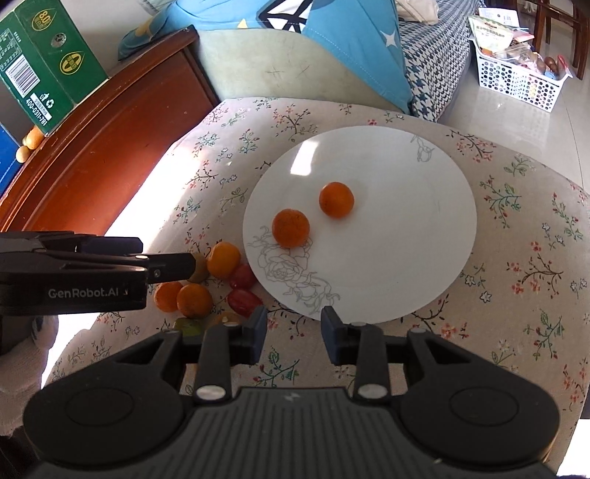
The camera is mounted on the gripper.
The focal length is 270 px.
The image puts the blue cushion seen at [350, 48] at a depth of 237 mm.
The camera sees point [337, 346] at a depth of 94 mm.
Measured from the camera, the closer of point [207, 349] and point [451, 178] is point [207, 349].
